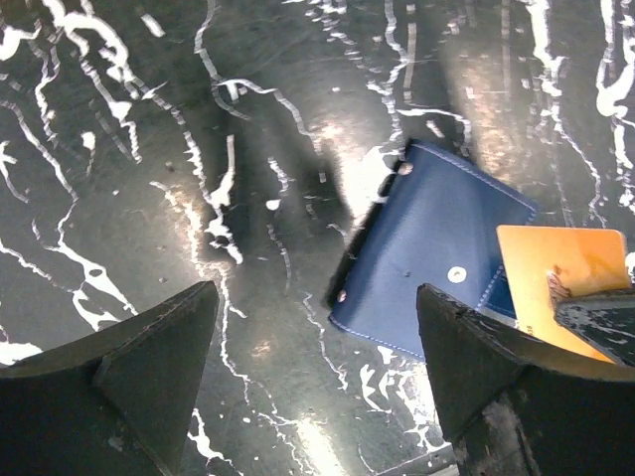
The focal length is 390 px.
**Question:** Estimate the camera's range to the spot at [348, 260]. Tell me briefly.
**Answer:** Approximately 212 mm.

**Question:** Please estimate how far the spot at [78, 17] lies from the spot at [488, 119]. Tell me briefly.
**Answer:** Close to 197 mm.

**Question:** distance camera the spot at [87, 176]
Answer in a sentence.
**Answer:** I'd say 184 mm.

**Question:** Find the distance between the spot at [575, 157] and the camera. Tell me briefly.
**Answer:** 211 mm or so.

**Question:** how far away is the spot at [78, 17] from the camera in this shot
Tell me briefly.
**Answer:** 166 mm or so.

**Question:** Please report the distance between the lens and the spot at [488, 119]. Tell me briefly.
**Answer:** Around 199 mm.

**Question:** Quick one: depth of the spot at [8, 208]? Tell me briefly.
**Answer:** Somewhere near 184 mm.

